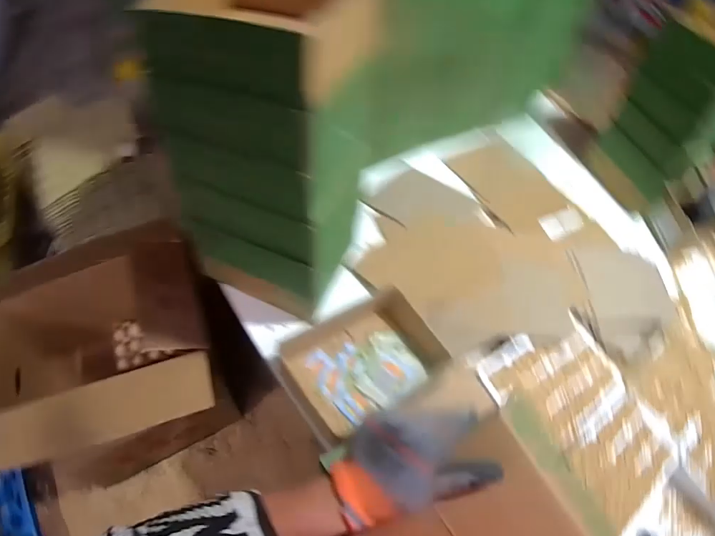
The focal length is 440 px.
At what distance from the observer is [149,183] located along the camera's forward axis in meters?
0.943

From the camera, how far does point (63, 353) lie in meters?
1.180

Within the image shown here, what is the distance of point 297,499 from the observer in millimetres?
322

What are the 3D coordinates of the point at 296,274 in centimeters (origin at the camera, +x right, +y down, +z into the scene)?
(-9.6, 0.9, 68.7)

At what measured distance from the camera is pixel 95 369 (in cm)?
111.9

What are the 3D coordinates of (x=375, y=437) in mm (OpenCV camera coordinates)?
(11, 132, 326)

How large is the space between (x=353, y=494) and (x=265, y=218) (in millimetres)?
414

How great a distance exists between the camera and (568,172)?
111.8cm

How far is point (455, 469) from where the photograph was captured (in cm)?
31.1

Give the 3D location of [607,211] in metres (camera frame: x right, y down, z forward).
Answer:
(0.666, -0.161, 1.040)

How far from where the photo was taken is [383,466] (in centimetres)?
31.9

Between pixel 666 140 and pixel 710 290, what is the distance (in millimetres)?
467

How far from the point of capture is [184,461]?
129.0 centimetres

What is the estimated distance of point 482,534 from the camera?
1.035ft
